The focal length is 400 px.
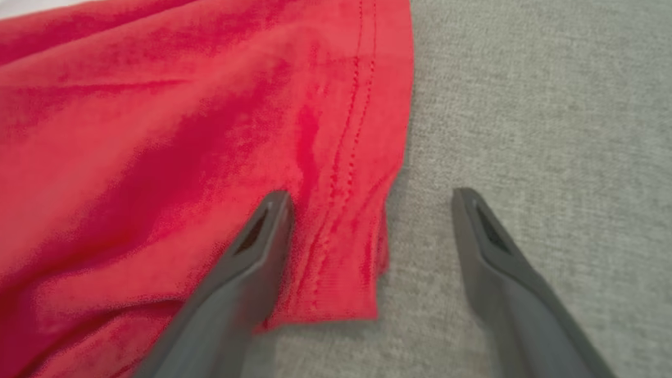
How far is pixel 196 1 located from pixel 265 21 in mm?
25

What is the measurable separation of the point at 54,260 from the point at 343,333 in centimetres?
6.5

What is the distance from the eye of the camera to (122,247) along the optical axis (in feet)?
0.319

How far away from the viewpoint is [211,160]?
108 millimetres

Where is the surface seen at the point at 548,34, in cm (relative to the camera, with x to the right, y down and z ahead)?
(7.4, -5.4, 13.3)

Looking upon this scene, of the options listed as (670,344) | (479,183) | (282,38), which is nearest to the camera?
(670,344)

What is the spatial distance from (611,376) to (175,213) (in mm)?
94

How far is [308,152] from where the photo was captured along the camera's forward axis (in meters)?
0.107

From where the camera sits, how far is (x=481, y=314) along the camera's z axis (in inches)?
3.26

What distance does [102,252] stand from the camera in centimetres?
9.6

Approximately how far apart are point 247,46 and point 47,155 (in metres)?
0.065

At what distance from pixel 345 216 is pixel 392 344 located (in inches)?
1.16

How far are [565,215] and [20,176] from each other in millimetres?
141

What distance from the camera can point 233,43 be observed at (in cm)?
13.1

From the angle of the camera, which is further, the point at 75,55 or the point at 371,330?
the point at 75,55

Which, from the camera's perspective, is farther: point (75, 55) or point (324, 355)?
point (75, 55)

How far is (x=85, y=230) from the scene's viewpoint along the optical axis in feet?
0.305

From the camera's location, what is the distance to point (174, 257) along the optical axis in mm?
93

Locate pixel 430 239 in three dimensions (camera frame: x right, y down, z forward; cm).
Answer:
(2.2, 1.2, 9.5)

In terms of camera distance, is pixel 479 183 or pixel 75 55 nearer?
pixel 479 183

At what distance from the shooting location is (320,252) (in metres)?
0.092

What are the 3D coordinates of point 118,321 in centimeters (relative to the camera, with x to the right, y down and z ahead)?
(-4.5, 2.7, 8.7)

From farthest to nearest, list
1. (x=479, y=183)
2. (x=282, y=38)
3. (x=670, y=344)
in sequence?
(x=282, y=38) → (x=479, y=183) → (x=670, y=344)
